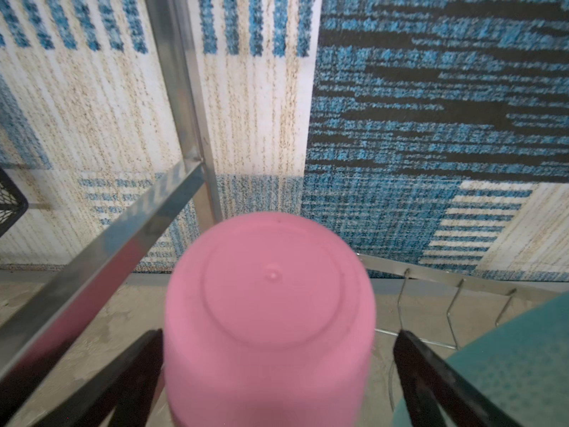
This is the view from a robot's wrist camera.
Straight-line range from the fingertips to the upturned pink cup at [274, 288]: forty-three millimetres.
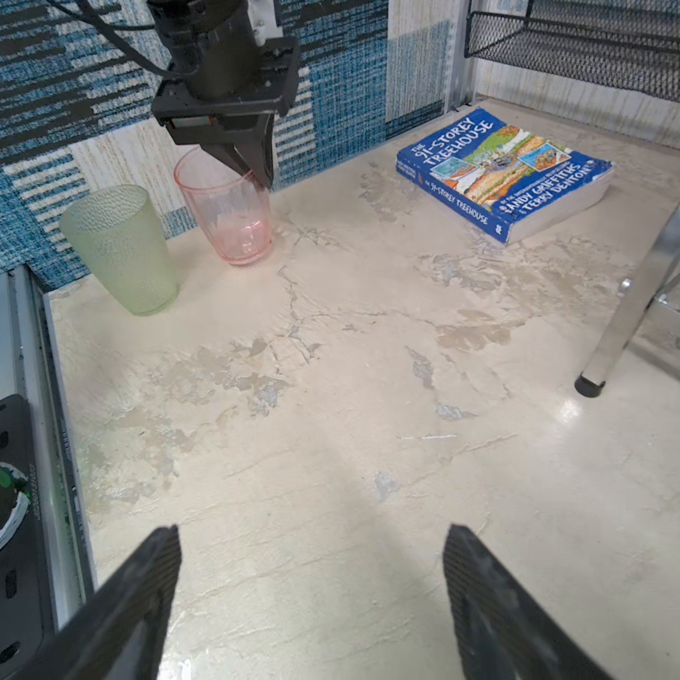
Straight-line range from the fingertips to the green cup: three hundred one millimetres.
